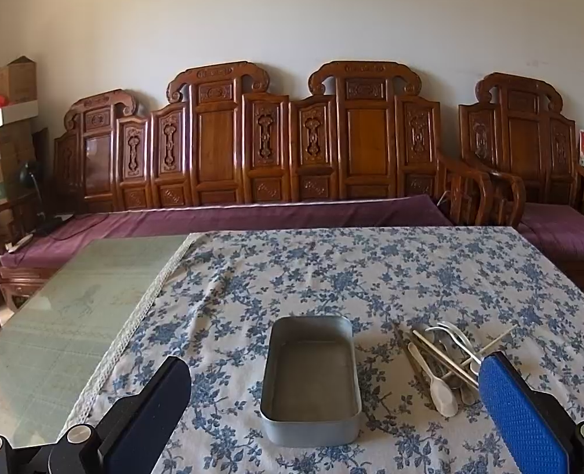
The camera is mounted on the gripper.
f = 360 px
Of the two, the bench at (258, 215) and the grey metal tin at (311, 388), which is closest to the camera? The grey metal tin
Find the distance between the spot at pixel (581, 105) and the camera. 1.40 metres
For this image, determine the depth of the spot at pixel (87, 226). 1.56 metres
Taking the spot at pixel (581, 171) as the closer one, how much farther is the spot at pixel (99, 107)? 0.31 metres
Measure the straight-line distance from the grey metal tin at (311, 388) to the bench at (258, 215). 1.08 metres
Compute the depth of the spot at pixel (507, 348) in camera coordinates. 0.50 metres
